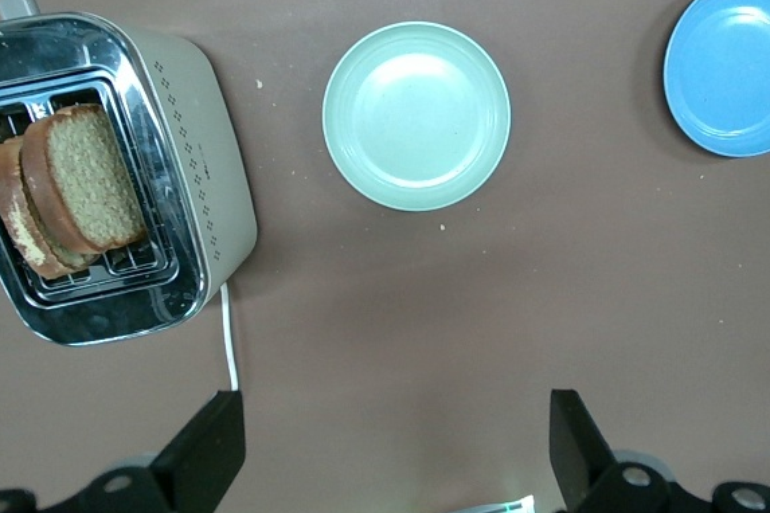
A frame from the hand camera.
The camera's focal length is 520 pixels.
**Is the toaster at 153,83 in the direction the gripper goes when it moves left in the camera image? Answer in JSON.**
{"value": "yes"}

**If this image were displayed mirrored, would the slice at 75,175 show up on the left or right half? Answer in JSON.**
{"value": "right"}

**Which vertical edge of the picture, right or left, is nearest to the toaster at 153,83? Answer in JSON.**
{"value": "left"}

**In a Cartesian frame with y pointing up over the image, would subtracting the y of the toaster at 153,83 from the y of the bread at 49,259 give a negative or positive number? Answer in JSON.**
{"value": "negative"}

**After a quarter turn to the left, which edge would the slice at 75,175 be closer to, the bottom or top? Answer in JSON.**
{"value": "bottom"}

